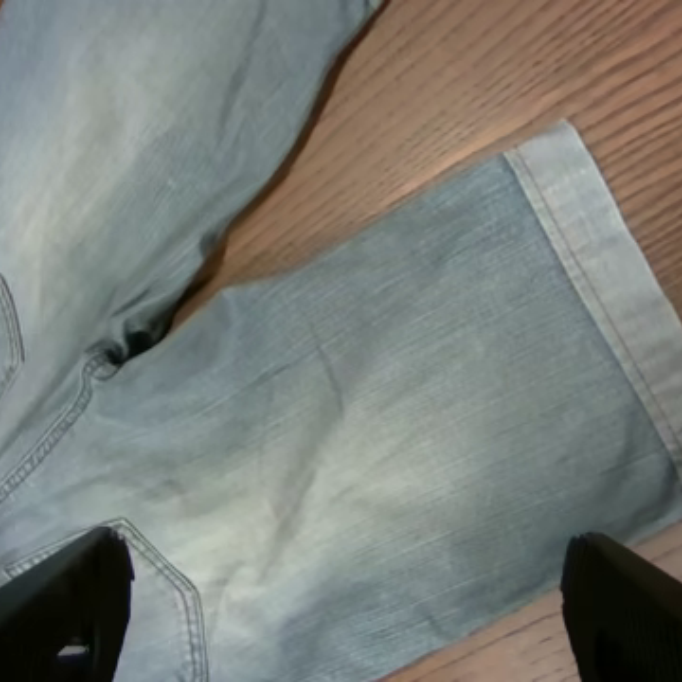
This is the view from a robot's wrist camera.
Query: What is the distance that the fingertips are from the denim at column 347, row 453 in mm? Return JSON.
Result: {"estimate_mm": 260}
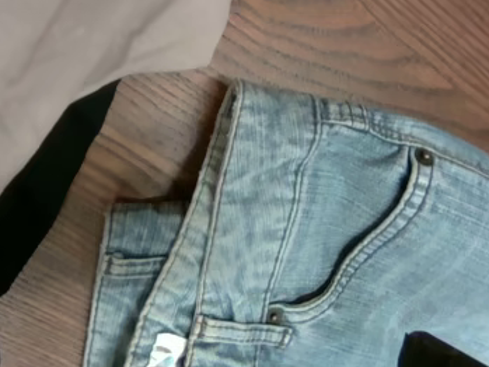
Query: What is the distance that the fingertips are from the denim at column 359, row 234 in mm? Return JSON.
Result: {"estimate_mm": 156}
